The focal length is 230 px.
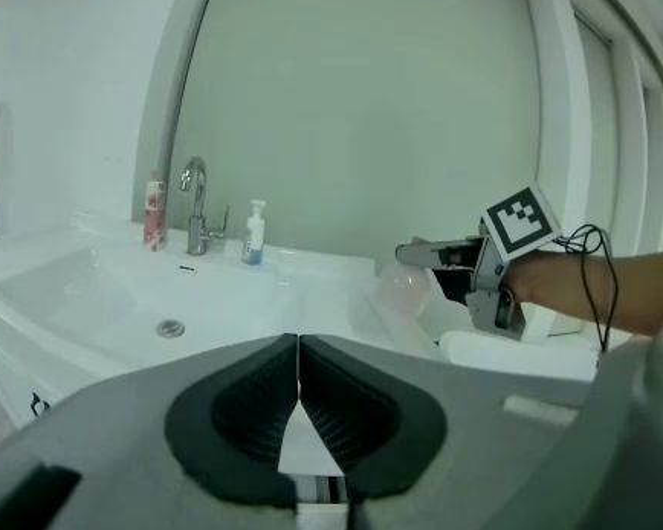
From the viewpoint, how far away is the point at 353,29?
601 mm

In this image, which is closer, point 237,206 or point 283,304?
point 283,304

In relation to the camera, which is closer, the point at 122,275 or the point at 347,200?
the point at 122,275

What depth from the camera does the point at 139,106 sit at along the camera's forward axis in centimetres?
44.6

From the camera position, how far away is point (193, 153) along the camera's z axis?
0.660 meters

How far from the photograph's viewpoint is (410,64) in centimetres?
67.0

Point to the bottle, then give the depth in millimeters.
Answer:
[404,290], 329 millimeters

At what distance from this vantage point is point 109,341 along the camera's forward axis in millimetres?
353

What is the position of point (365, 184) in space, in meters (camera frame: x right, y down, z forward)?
(0.126, -0.282, 0.780)

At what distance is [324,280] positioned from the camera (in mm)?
644

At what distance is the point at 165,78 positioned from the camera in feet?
1.598

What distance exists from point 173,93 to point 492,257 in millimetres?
986

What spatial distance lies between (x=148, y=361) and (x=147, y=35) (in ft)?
3.116

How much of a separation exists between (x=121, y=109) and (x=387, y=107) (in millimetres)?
915

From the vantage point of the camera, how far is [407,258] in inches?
11.94

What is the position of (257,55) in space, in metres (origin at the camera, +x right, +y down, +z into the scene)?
(-0.245, -0.741, 0.586)

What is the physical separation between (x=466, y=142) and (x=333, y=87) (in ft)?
1.854
